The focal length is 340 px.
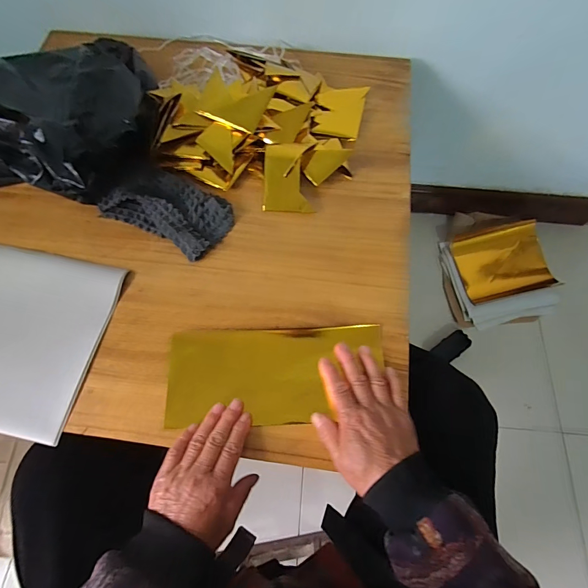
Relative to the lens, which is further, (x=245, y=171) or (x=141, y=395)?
(x=245, y=171)

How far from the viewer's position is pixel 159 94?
1.713 feet

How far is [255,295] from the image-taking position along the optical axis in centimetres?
43.2

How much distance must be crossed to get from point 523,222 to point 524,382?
444 mm

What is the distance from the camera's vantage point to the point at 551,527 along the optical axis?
765mm

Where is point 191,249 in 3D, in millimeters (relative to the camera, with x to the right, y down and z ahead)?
(-133, -58, 445)

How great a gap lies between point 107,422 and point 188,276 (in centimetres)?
19.1

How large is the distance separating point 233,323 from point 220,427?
0.401 feet

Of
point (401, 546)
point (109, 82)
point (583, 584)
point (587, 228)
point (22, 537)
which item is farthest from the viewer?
point (587, 228)

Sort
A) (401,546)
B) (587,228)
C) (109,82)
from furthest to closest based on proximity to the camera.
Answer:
(587,228) > (109,82) > (401,546)

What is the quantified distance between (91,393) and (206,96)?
16.25 inches

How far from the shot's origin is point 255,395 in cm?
41.0

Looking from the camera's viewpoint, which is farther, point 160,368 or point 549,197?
point 549,197

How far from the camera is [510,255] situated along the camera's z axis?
37.42 inches

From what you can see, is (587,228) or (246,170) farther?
(587,228)

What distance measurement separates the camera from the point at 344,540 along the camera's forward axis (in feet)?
1.364

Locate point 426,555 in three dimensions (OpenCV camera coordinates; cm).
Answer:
(10.4, 20.5, 26.9)

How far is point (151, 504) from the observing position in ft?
1.075

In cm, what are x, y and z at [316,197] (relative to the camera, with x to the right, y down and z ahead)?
(3.3, -13.7, 48.9)

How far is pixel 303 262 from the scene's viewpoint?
45.0cm

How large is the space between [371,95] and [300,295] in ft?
1.186

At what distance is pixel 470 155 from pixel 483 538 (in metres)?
0.854

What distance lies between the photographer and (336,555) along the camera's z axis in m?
0.376
